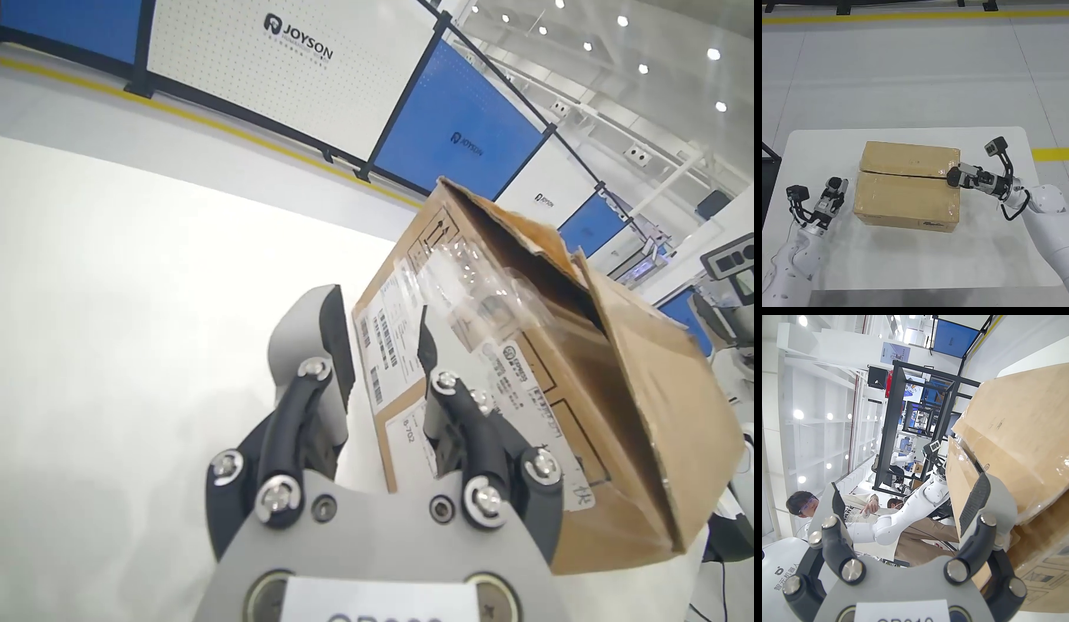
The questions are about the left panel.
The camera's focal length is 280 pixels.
distance camera the spot at pixel (357, 91)
Round it.
=> 184 centimetres
What is the distance between the camera and the spot at pixel (676, 201)? Round it.
=> 510 centimetres
Tell me the distance from the camera to the spot at pixel (129, 429). Round it.
=> 15 centimetres
